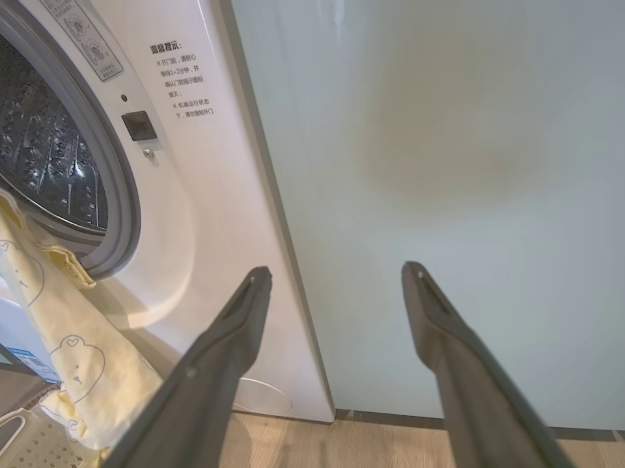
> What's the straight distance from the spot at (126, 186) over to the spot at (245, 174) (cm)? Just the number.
13.8
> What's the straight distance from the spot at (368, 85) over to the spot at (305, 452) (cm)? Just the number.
52.7
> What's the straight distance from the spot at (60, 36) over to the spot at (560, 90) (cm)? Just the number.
34.0
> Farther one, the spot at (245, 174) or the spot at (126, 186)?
spot at (126, 186)
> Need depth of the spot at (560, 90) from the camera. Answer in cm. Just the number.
16.7
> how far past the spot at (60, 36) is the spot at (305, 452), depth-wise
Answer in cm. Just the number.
25.2
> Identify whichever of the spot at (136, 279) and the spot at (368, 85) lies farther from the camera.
spot at (136, 279)
